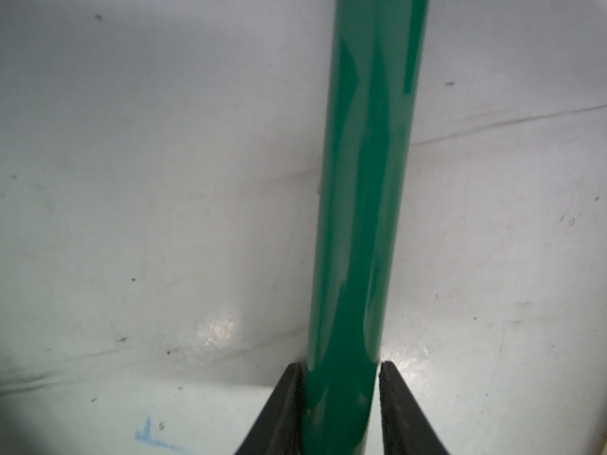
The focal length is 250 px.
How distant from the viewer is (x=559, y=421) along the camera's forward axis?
0.350 feet

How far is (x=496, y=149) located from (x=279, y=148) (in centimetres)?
7.2

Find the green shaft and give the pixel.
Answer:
(364, 197)

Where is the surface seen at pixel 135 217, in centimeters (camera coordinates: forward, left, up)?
(8.2, 4.9, 0.3)

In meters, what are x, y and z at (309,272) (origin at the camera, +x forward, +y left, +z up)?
(0.088, -0.003, -0.014)

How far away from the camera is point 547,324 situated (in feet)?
0.313

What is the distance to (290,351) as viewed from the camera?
94 millimetres

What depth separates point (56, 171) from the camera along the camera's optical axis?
0.078 m

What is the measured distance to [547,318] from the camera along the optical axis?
9.5 centimetres

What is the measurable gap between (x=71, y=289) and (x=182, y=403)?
0.050 meters

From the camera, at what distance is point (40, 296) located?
8.6 cm

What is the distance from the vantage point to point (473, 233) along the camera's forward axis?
0.284ft

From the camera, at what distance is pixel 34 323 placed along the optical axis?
87 mm

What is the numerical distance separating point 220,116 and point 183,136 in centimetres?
1.2

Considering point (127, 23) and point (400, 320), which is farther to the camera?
point (400, 320)

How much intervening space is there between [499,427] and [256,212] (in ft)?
0.455
